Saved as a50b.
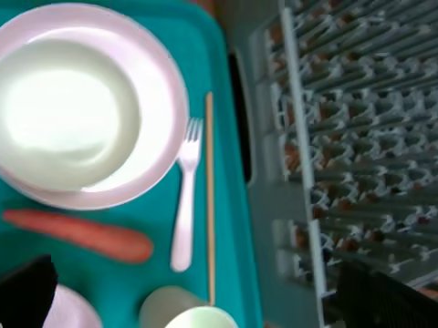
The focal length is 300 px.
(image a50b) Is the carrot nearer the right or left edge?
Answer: Left.
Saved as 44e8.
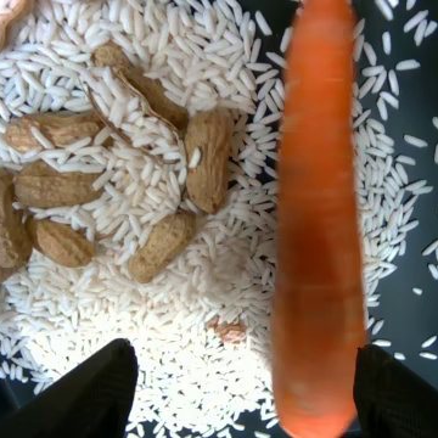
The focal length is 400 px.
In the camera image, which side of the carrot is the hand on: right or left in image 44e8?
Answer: Left.
